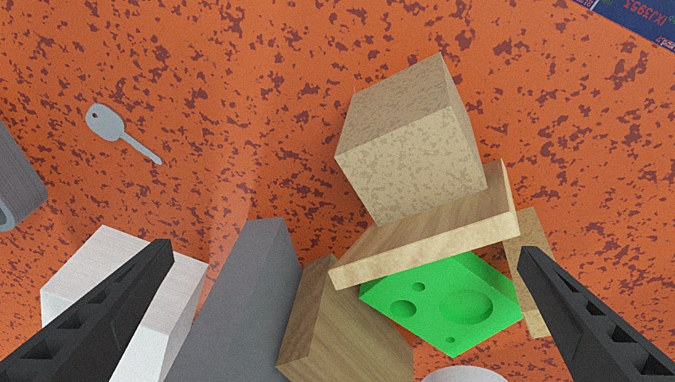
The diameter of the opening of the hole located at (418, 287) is 1.0 centimetres.
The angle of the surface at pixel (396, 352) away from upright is 0 deg.
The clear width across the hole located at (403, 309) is 2.1 centimetres.
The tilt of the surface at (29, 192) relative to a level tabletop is 90 deg.
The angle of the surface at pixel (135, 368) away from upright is 90 deg.
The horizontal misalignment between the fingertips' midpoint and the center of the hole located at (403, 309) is 18.5 centimetres.
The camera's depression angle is 55 deg.
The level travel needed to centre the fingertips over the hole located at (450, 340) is 22.4 centimetres.
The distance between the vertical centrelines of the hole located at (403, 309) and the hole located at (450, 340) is 5.0 centimetres.
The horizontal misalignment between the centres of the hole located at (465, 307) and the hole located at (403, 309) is 4.7 centimetres.
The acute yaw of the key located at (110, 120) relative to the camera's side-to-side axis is 42 deg.
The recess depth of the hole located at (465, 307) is 0.7 centimetres.
